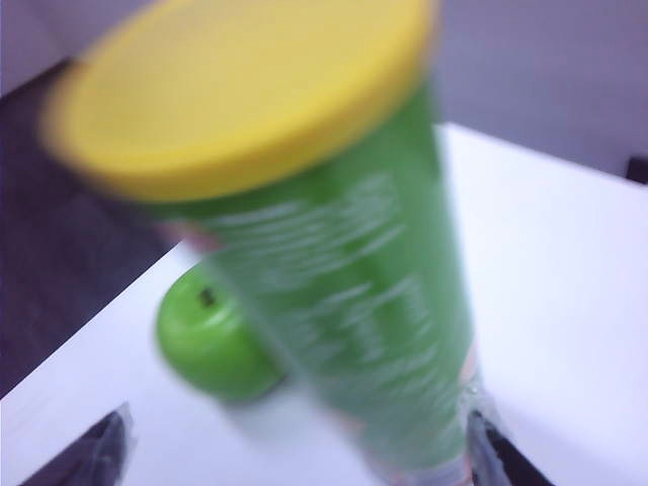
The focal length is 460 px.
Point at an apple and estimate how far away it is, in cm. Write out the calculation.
Pixel: (208, 343)
Opposite edges: (172, 287), (247, 400)
Span in the image = √((247 − 172)² + (400 − 287)²) = 136 px
Physical span ≈ 7.4 cm
Depth = focal length × physical span / span in the image = 460 × 7.4 / 136 = 25.0 cm
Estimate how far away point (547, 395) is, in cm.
22.8
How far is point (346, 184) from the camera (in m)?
0.074
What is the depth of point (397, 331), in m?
0.105
